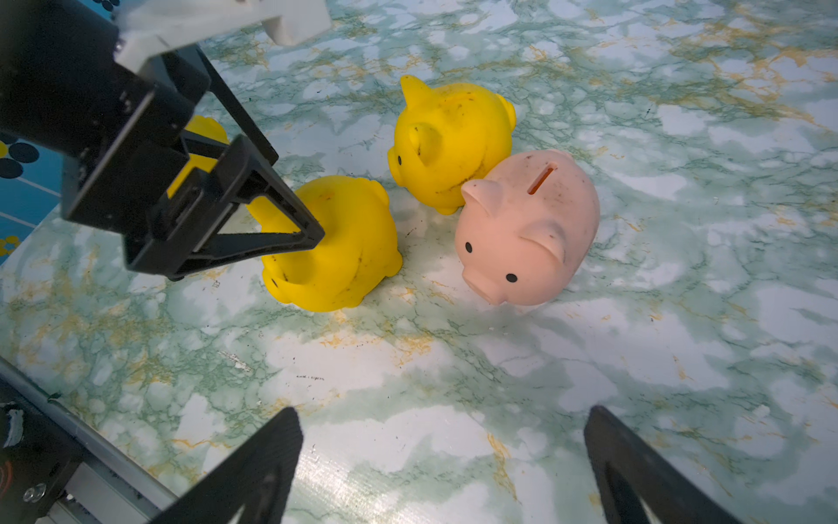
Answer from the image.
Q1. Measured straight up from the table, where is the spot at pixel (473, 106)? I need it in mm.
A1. 97 mm.

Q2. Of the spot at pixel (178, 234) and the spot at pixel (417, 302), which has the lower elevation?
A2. The spot at pixel (417, 302).

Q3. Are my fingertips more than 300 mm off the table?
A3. Nope.

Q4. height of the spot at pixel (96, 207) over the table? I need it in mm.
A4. 190 mm.

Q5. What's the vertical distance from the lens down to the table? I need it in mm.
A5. 268 mm.

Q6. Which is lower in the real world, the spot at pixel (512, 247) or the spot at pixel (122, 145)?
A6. The spot at pixel (512, 247).

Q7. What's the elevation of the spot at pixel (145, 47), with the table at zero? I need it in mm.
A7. 212 mm.

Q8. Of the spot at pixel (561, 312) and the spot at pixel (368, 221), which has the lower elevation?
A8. The spot at pixel (561, 312).

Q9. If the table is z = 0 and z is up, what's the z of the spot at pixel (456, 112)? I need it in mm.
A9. 98 mm.

